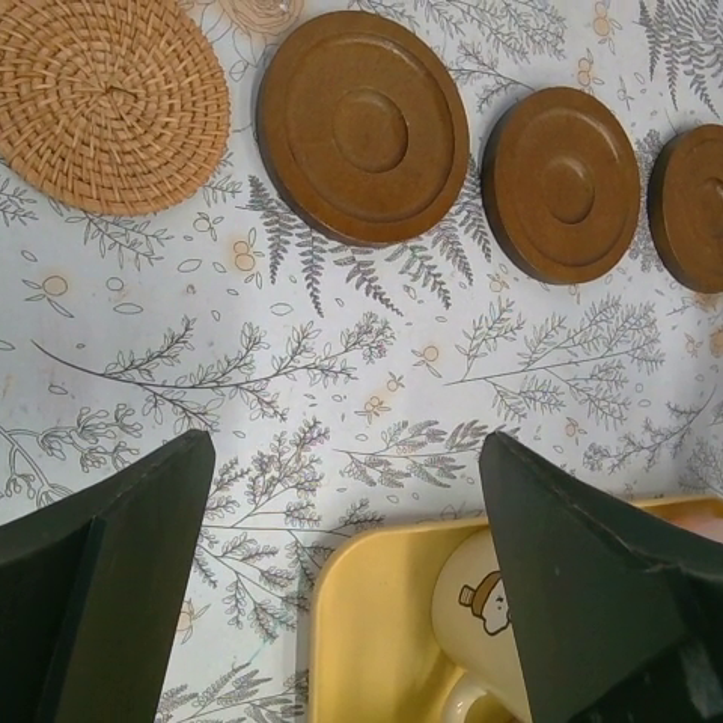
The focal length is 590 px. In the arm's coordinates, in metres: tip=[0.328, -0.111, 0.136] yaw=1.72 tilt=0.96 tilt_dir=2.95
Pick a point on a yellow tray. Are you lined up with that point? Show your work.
Yellow tray: at (371, 634)
Going straight down, the gripper lands at: (228, 412)
Gap right in the image: about 0.072 m
Gap up in the image: about -0.114 m
Image right, in the arm's axes = (cos(yaw), sin(yaw)) = (cos(1.72), sin(1.72)) = (-0.149, 0.989)
Image up, in the arm's axes = (-sin(yaw), cos(yaw)) = (-0.989, -0.149)
Move = gap right * image right + gap up * image up = 0.072 * (-0.149, 0.989) + (-0.114) * (-0.989, -0.149) = (0.102, 0.088) m
Target = tip + move = (0.328, -0.111) + (0.102, 0.088) = (0.430, -0.023) m
Length of the move = sqrt(0.102^2 + 0.088^2) = 0.135 m
Lined up (within 0.02 m)? 0.135 >= 0.02, so no
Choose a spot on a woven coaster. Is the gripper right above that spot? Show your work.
Woven coaster: at (101, 98)
Going straight down, the gripper lands at: (228, 412)
Gap right in the image: about -0.054 m
Gap up in the image: about 0.126 m
Image right, in the arm's axes = (cos(yaw), sin(yaw)) = (cos(1.72), sin(1.72)) = (-0.149, 0.989)
Image up, in the arm's axes = (-sin(yaw), cos(yaw)) = (-0.989, -0.149)
Move = gap right * image right + gap up * image up = -0.054 * (-0.149, 0.989) + 0.126 * (-0.989, -0.149) = (-0.117, -0.072) m
Target = tip + move = (0.328, -0.111) + (-0.117, -0.072) = (0.211, -0.183) m
Length of the move = sqrt((-0.117)^2 + (-0.072)^2) = 0.137 m
Lined up (within 0.02 m)? 0.137 >= 0.02, so no
